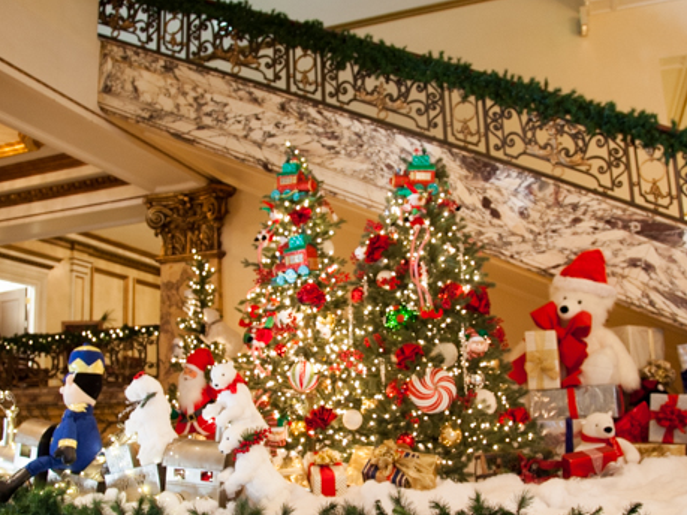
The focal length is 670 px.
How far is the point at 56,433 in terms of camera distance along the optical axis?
11.9 feet

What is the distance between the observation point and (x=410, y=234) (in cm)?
503

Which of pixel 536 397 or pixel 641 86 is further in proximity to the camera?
pixel 641 86

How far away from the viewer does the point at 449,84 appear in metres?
7.05

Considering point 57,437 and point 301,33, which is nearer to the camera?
point 57,437

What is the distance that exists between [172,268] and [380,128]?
13.0 ft

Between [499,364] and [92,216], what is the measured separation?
7.62 m

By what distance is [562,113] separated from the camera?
258 inches

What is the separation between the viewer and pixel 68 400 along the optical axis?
11.9 ft

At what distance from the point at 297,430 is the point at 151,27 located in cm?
548

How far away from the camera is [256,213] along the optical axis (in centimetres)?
958

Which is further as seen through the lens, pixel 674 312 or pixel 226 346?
pixel 226 346

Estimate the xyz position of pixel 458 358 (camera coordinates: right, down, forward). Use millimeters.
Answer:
(844, 740, 4838)

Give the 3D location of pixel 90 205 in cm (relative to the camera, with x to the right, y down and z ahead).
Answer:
(-381, -77, 1019)

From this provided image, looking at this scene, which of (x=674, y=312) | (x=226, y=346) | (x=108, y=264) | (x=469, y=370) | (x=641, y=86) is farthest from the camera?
(x=108, y=264)

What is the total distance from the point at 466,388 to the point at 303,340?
128 centimetres

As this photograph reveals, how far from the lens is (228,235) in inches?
381

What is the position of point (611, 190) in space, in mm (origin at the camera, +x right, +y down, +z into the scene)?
(2614, -647, 6495)

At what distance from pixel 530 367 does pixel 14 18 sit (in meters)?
5.84

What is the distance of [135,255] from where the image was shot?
16890 mm

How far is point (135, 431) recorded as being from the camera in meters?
3.64

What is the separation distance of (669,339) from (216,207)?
605 centimetres

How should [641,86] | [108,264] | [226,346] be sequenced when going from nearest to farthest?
[226,346]
[641,86]
[108,264]
